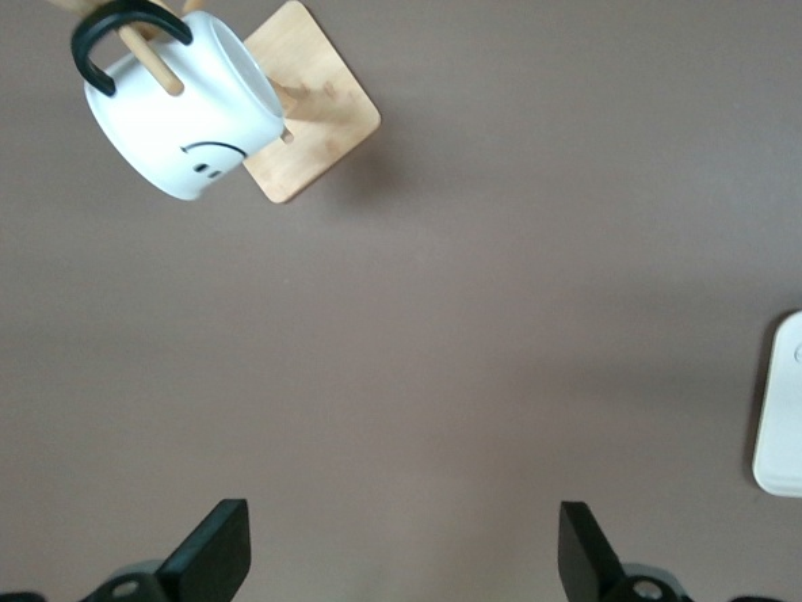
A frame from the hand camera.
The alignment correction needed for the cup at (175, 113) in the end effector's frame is 14 centimetres to the left and 18 centimetres up.
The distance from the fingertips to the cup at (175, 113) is 27 centimetres.
